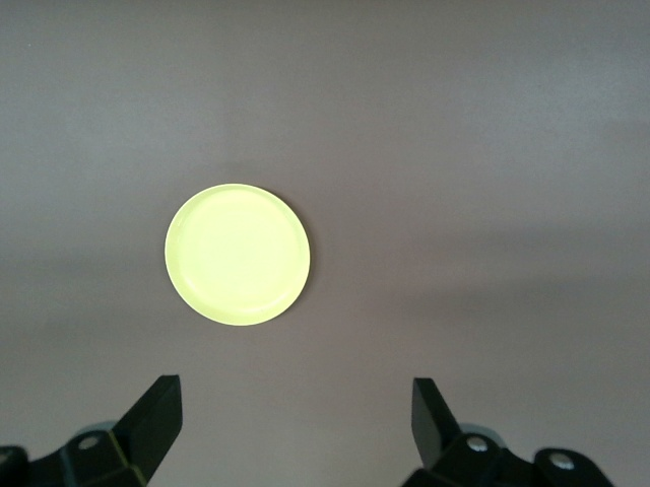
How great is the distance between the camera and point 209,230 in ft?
1.671

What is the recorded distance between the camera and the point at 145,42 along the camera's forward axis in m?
0.473

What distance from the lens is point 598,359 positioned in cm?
53.3

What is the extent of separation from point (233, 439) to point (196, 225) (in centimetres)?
31.7

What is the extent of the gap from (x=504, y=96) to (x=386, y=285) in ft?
0.904

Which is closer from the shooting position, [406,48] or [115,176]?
[406,48]

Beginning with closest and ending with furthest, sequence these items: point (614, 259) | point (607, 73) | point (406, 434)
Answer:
point (607, 73) < point (614, 259) < point (406, 434)

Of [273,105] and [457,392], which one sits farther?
[457,392]

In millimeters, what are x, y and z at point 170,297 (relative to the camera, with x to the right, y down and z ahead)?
(-214, 72, 532)

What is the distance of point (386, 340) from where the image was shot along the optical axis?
0.535 meters

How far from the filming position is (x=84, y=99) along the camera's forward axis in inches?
19.17

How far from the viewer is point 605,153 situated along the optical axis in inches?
19.06

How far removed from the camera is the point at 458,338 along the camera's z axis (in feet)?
1.746

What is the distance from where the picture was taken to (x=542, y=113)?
0.477 meters

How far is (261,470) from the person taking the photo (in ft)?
1.895

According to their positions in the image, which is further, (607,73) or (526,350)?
(526,350)

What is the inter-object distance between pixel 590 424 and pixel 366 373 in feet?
1.071

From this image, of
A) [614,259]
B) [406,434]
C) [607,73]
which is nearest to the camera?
[607,73]

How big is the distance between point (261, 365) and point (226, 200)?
0.765ft

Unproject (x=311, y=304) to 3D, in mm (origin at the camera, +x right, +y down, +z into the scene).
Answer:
(-22, 80, 529)

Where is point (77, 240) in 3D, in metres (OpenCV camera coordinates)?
(-0.334, -0.006, 0.520)

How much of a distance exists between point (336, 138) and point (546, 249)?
307 millimetres
